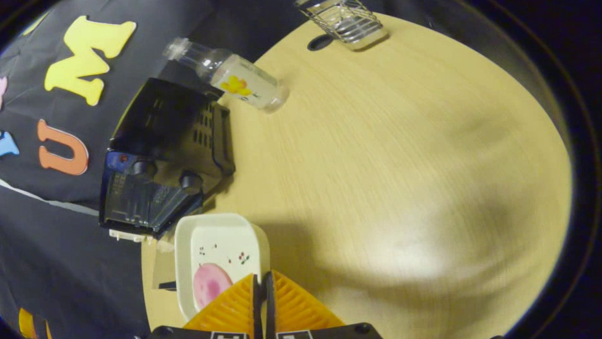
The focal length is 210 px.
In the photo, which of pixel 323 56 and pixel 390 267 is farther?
pixel 323 56

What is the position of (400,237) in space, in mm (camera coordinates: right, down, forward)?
(89, 61, 157)

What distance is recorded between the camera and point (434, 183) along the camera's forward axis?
0.16m

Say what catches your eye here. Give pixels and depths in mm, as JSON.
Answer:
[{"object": "counter", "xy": [394, 170], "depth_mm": 184}, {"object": "oven", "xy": [160, 162], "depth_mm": 228}, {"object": "shallow white dish", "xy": [225, 247], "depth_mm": 176}]

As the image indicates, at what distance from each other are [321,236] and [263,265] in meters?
0.09

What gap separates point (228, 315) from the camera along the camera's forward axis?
0.245 ft

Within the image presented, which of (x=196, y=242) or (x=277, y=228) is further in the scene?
(x=277, y=228)

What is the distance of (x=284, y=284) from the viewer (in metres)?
0.12

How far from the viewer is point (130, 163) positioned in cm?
20.3

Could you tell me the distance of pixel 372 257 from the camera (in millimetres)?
164

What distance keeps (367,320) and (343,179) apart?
0.529 ft

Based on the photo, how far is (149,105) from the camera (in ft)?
0.88

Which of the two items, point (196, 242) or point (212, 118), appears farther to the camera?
point (212, 118)

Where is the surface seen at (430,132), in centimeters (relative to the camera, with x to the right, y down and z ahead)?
(12.8, -4.4, 17.0)

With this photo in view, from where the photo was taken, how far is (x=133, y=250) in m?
0.67

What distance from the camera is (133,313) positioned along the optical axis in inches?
23.48

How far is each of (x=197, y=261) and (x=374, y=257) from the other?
0.19 meters

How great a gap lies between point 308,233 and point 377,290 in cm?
10.1
